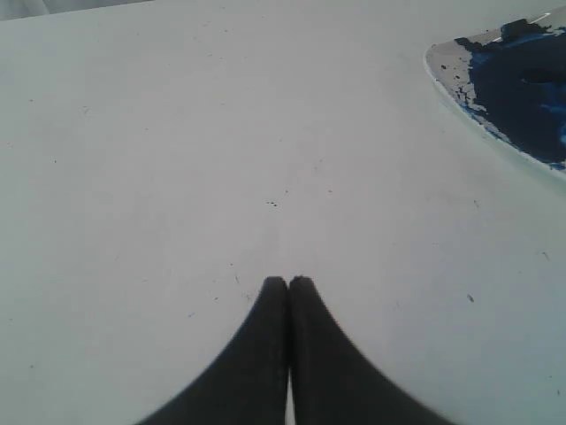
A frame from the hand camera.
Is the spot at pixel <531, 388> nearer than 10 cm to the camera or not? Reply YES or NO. NO
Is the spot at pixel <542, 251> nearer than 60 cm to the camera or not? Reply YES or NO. YES
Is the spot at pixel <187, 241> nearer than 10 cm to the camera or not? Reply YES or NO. NO
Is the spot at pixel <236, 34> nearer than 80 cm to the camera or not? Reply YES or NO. YES
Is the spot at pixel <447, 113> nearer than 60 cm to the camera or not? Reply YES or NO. YES
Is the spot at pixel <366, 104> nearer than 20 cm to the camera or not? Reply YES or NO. NO
